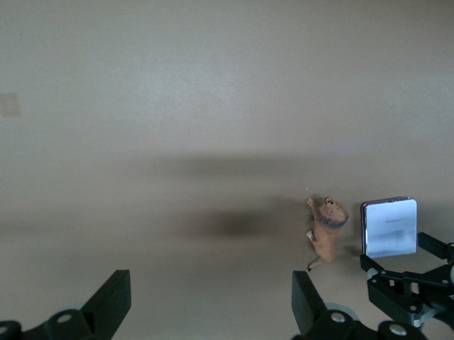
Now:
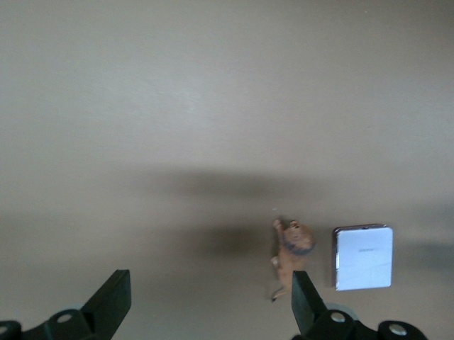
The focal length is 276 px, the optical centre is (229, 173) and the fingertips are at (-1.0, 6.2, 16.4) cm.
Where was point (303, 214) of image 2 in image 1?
[334, 191]
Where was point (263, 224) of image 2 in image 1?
[297, 202]
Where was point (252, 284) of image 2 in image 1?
[290, 256]
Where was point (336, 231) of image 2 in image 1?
[364, 206]
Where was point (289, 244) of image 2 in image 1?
[325, 219]
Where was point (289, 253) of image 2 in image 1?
[324, 227]
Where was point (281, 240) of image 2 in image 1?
[315, 216]
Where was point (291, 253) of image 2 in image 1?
[326, 227]
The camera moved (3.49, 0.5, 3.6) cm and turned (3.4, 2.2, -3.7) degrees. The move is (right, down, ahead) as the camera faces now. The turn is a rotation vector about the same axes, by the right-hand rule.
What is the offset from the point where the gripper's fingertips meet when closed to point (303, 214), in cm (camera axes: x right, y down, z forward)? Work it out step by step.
Match in image 1: (334, 191)
Lens distortion: small
With the camera's turn undone = (334, 191) rotated by (-3.4, -2.2, 3.7) degrees = (321, 214)
Parallax in x = 321 - 303 = 18 px
Pixels from centre = 321 - 229 = 92 px
Depth = (focal length · move right - pixels from centre · move ahead) / parallax = (276 · 3.49 - 92 · 3.6) / 18 = (963.24 - 331.2) / 18 = 632.04 / 18 = 35.1 cm
Right of the camera = (x - centre x) · depth / focal length = (303 - 229) · 35.1 / 276 = 9.4 cm
Down from the camera = (y - centre y) · depth / focal length = (214 - 173) · 35.1 / 276 = 5.2 cm
Offset = (right, down, depth) - fingertips = (9.4, 5.2, 35.1) - (-1.0, 6.2, 16.4) = (10.4, -1.0, 18.7) cm
Between the fingers? no
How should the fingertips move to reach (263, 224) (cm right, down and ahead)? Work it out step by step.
Match in image 1: (297, 202)
Lens distortion: small
With the camera's turn undone = (297, 202) rotated by (-3.4, -2.2, 3.7) degrees = (284, 222)
Parallax in x = 284 - 263 = 21 px
Pixels from centre = 284 - 229 = 55 px
Depth = (focal length · move right - pixels from centre · move ahead) / parallax = (276 · 3.49 - 55 · 3.6) / 21 = (963.24 - 198) / 21 = 765.24 / 21 = 36.4 cm
Right of the camera = (x - centre x) · depth / focal length = (263 - 229) · 36.4 / 276 = 4.5 cm
Down from the camera = (y - centre y) · depth / focal length = (224 - 173) · 36.4 / 276 = 6.7 cm
Offset = (right, down, depth) - fingertips = (4.5, 6.7, 36.4) - (-1.0, 6.2, 16.4) = (5.5, 0.5, 20.0) cm
Between the fingers? no
